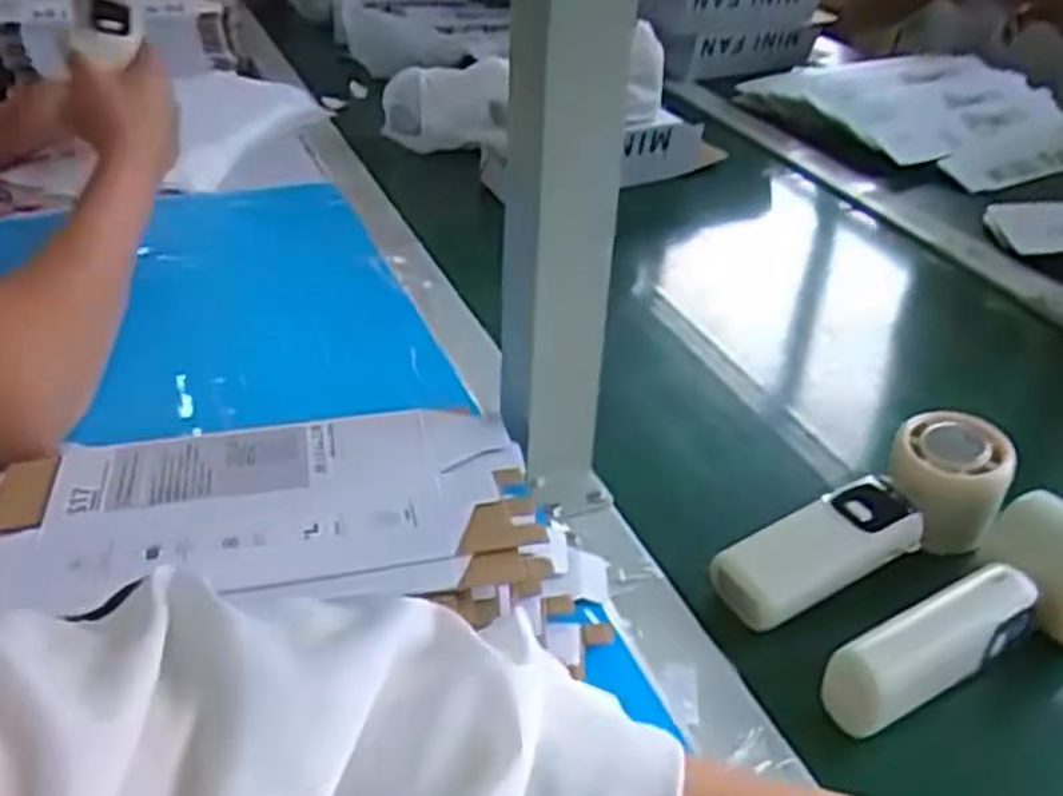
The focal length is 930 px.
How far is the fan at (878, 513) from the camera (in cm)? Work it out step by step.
Edge pixels: (741, 621), (1006, 435)
Physical size ≈ 16.4 cm
Apparent size = sqrt((1006 - 741)^2 + (621 - 435)^2) = 324 px
Distance = focal length * physical size / apparent size = 930 * 16.4 / 324 = 47.1 cm
